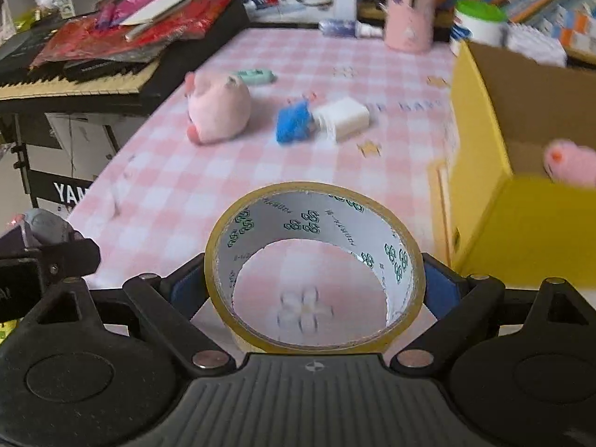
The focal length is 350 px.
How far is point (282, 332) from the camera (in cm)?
23.2
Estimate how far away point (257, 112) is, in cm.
43.9
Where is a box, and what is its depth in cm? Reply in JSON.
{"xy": [520, 228], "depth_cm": 19.8}
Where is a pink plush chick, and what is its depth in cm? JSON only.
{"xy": [220, 101], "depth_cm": 35.3}
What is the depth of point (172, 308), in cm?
7.3
